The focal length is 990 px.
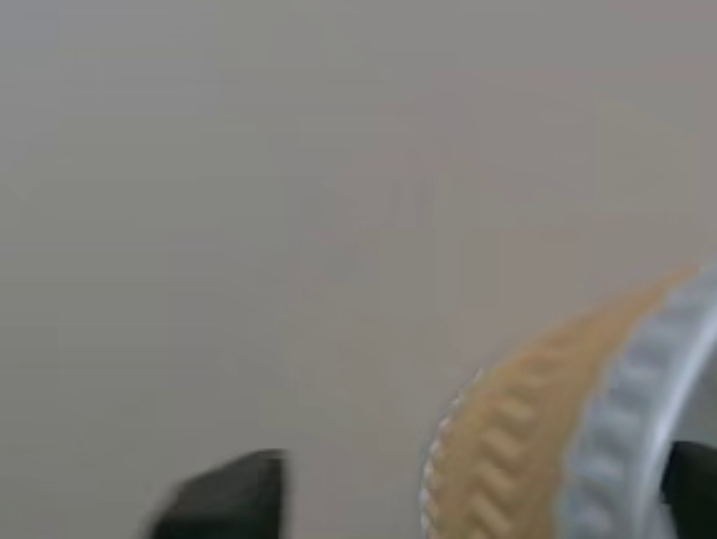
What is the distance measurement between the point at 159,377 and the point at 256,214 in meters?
0.030

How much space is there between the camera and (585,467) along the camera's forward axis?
0.085 metres

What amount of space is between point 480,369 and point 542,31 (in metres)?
0.060

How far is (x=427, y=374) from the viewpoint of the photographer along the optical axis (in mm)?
161

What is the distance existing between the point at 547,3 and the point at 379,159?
0.042 metres

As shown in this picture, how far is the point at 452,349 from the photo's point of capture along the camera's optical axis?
16.3 cm

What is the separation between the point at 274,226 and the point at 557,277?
4.8 cm

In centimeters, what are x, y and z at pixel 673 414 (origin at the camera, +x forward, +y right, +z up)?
(8.5, 2.7, -1.3)

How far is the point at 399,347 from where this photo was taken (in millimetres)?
161

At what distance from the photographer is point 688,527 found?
0.087 meters

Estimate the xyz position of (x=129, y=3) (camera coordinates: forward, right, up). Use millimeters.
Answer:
(161, -36, 41)

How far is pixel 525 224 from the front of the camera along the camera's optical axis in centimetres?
16.9

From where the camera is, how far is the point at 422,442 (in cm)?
15.7

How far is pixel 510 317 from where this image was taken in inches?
6.53

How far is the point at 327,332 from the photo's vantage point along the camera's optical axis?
0.159 meters

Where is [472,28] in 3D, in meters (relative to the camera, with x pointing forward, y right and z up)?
(0.172, 0.020, 0.040)
